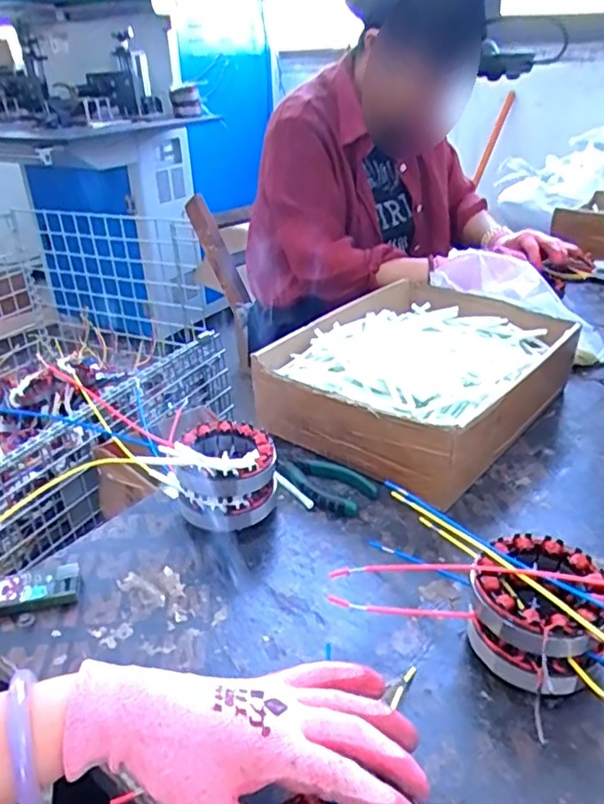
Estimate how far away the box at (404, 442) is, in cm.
70.5
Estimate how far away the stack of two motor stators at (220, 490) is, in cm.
55.7
